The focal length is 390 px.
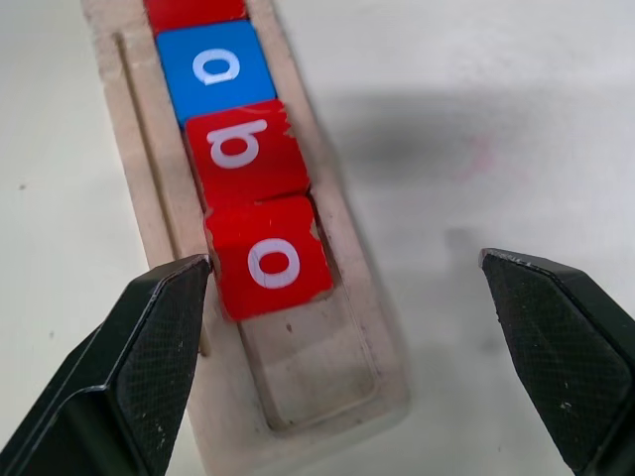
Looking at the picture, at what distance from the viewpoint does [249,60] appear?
0.131 m

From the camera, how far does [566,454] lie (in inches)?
2.79

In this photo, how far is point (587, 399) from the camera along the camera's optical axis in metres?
0.065

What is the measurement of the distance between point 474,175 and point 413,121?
3.2cm

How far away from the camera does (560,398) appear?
72 mm

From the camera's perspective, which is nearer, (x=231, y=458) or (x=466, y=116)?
(x=231, y=458)

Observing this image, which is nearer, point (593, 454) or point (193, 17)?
point (593, 454)

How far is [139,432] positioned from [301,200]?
0.241 ft

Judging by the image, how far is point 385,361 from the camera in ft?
0.413

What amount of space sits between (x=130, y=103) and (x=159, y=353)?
9.8 cm

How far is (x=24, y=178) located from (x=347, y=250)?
4.25 inches

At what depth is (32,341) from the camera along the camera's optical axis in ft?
0.384

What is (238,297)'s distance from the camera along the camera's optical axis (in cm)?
10.8

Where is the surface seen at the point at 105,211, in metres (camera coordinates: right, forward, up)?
(-0.067, 0.127, 0.008)

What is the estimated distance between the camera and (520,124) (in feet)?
0.531

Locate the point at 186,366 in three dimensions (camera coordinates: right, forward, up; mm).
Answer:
(-26, 82, -27)

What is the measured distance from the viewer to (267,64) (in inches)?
5.22

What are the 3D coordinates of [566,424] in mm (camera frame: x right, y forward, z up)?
(47, 71, -35)

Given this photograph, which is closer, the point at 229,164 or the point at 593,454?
the point at 593,454

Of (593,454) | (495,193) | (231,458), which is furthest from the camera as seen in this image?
(495,193)

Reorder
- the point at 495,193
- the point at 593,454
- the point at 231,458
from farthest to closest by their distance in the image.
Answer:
the point at 495,193, the point at 231,458, the point at 593,454

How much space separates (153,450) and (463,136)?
0.484 ft

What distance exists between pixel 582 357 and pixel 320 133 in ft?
0.348
